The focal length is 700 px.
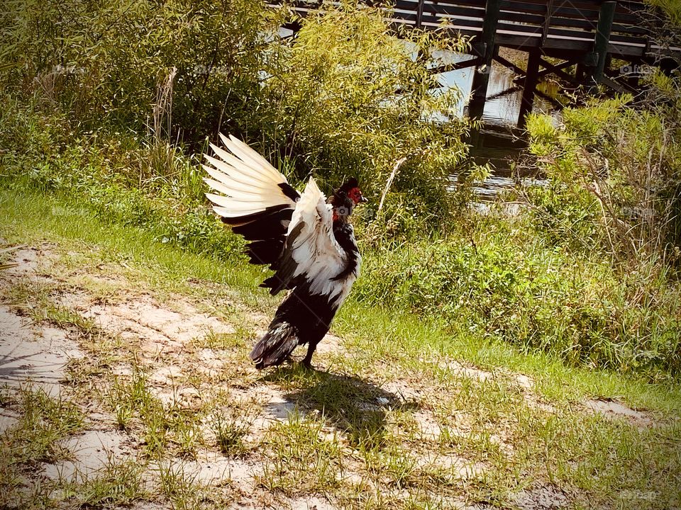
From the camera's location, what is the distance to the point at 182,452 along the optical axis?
10.1 feet

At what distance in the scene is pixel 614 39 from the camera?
50.6 ft

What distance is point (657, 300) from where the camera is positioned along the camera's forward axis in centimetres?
551

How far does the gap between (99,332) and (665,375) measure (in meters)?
3.86

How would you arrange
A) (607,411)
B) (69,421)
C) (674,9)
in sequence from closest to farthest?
1. (69,421)
2. (607,411)
3. (674,9)

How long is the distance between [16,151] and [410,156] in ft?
12.9

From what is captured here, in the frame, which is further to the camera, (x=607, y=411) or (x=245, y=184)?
(x=607, y=411)

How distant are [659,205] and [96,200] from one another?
5.22 metres

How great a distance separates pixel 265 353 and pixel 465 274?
2.48 m

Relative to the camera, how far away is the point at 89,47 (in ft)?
23.2

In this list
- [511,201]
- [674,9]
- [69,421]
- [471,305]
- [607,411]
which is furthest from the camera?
[511,201]

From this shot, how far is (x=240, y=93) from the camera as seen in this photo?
24.9ft

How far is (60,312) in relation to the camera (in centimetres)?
418

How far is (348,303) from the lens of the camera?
5.60m

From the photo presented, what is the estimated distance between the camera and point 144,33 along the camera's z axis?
7309 mm

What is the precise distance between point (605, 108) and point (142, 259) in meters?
5.39

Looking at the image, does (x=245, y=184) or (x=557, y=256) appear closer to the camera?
(x=245, y=184)

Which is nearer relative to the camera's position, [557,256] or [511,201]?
[557,256]

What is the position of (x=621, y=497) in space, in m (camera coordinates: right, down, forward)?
(1.33, 1.15, 3.32)

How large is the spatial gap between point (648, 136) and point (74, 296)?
5.48 meters

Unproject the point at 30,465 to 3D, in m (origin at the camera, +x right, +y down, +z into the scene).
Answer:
(-1.23, 0.84, 2.78)

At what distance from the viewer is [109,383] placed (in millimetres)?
3533

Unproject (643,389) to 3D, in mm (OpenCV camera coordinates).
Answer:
(2087, 927, 4824)
